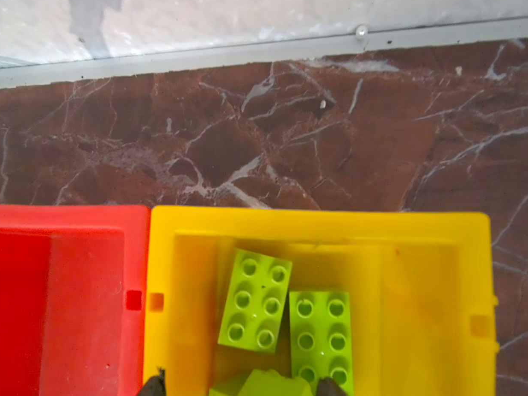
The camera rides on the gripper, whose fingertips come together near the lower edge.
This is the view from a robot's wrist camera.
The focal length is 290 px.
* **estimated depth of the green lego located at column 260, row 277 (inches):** 5.6
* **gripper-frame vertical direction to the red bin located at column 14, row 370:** down
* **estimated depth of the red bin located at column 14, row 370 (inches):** 7.0
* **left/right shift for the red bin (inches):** left 5.5
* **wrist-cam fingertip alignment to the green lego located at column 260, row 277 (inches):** right 0.4 and up 0.1
